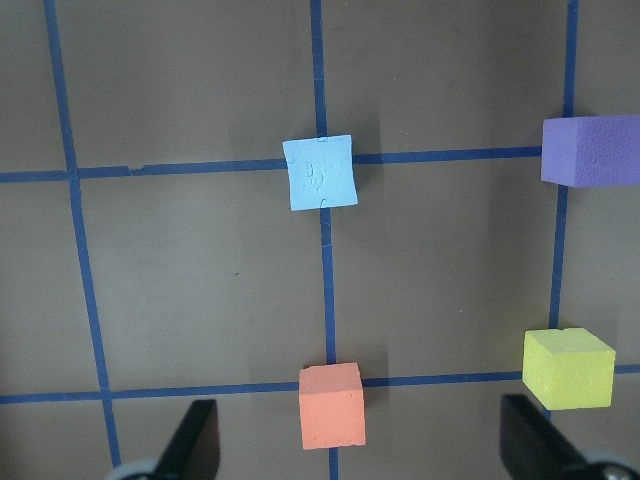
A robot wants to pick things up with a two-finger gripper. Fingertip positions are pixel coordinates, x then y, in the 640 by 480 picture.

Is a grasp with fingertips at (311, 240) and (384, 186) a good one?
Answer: No

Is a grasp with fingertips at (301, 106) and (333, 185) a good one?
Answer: No

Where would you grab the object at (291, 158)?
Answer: [[278, 175], [361, 166]]

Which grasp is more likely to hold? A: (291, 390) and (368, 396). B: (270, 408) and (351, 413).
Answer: A

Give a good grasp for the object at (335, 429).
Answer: [[291, 405], [371, 400]]

